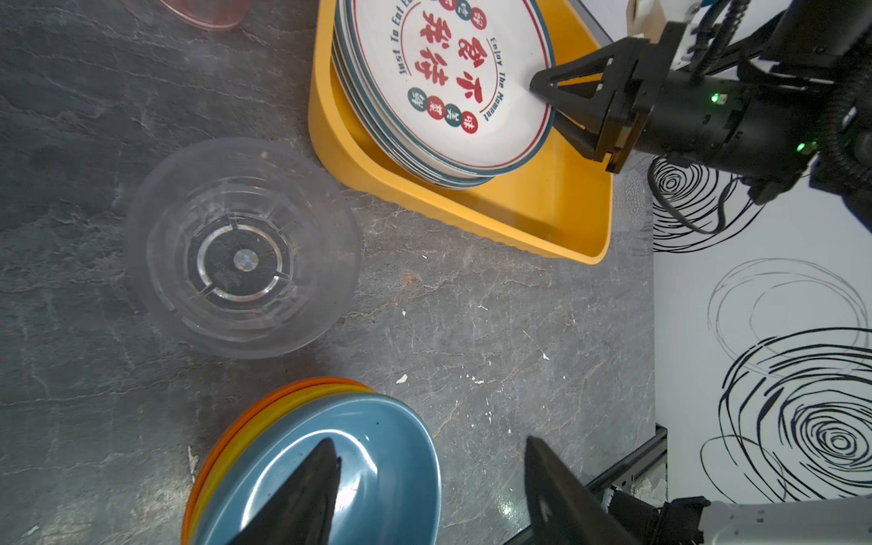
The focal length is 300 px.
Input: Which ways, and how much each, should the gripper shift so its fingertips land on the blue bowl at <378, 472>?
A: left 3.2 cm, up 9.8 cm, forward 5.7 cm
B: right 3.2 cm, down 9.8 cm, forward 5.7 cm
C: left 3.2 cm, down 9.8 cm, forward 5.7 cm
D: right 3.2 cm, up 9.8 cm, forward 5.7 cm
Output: C
